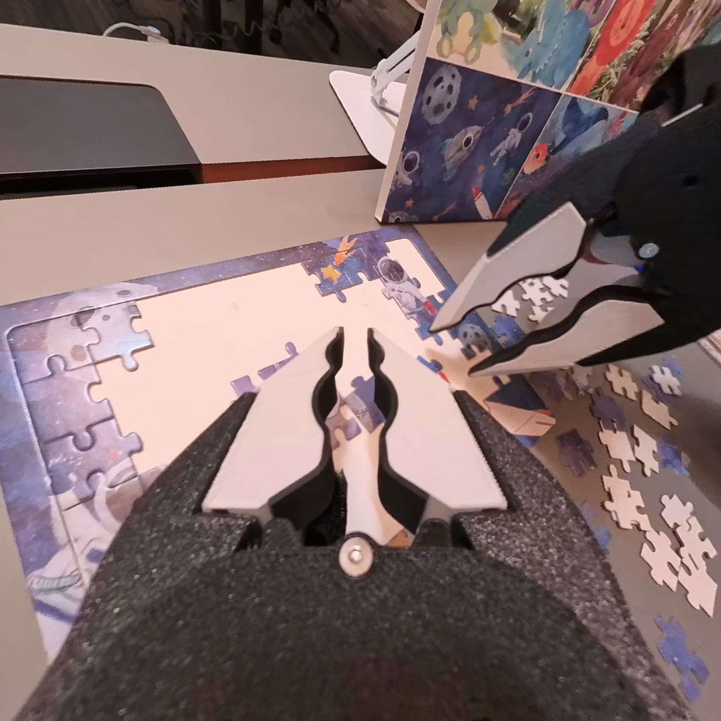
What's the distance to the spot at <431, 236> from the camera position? 29.0 cm.
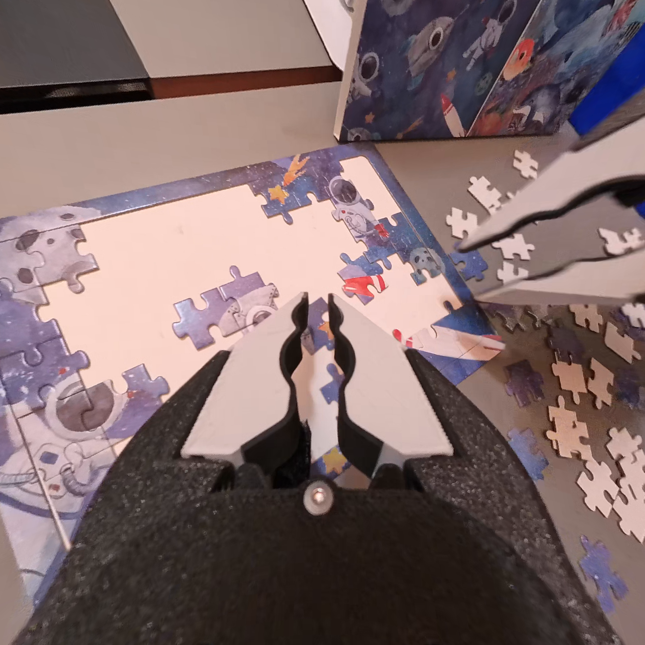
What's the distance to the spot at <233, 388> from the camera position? 7.9 cm.
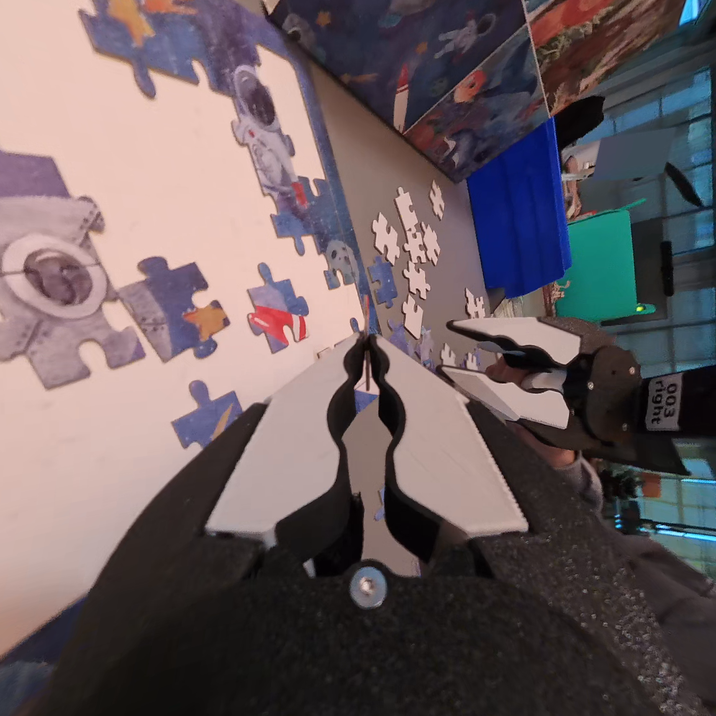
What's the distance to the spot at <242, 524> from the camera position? 6.4 cm.
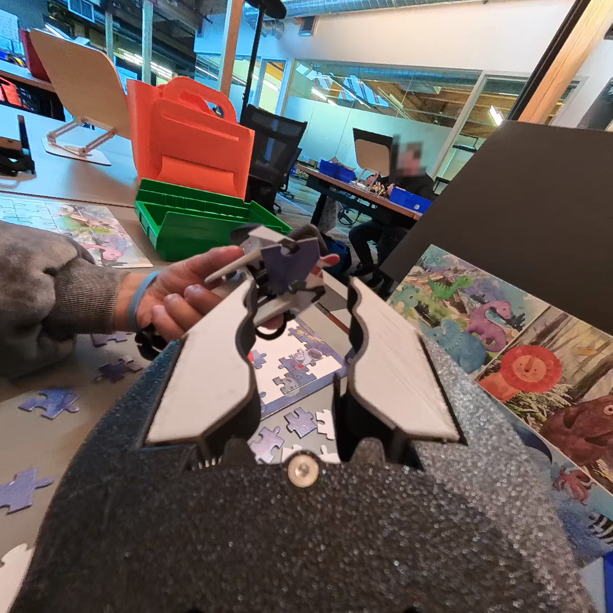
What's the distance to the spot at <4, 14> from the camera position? 301.4 cm.
